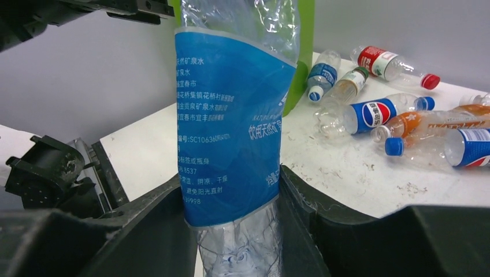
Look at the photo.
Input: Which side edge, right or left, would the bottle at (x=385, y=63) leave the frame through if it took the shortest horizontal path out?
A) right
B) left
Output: A
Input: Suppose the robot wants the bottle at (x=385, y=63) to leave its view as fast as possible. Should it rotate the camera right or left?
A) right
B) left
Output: B
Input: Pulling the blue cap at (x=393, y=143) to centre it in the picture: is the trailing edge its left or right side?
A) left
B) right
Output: B
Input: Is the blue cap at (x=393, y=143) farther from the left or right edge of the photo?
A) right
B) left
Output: B
